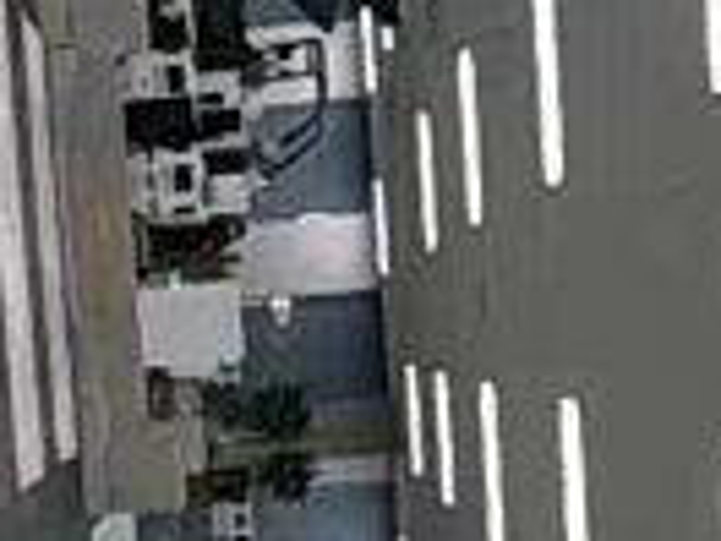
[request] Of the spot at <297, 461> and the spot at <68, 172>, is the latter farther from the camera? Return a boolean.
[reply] false
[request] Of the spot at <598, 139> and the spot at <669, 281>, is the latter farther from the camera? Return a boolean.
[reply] false
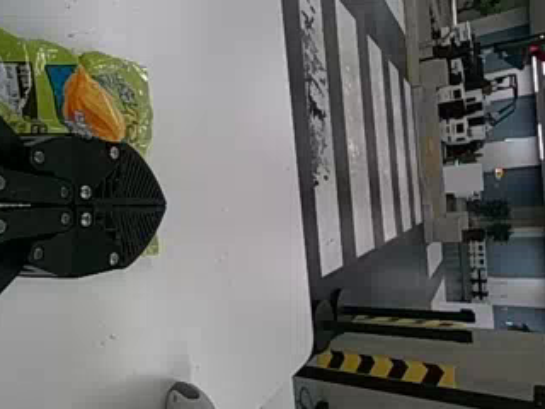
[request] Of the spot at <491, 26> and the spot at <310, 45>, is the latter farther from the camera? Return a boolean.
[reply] false
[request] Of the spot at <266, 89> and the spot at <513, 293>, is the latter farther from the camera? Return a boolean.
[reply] true
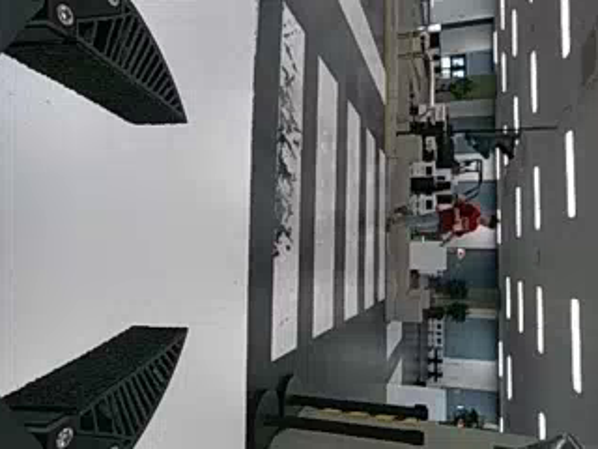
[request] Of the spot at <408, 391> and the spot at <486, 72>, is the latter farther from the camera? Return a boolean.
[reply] true
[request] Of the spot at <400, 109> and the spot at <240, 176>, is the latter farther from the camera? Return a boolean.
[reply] false
